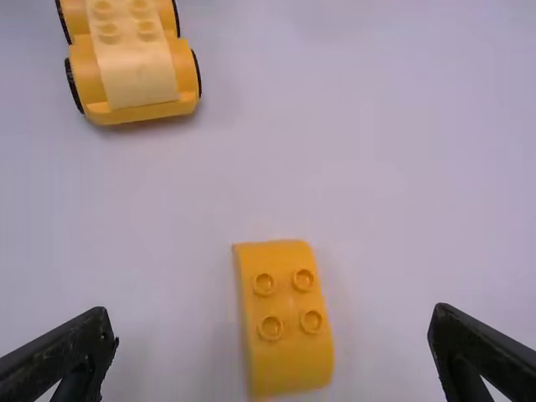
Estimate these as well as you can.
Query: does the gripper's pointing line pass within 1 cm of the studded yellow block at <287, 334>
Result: no
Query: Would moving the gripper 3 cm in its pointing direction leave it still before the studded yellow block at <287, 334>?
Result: no
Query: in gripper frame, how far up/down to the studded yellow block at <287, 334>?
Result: down by 2.2 cm
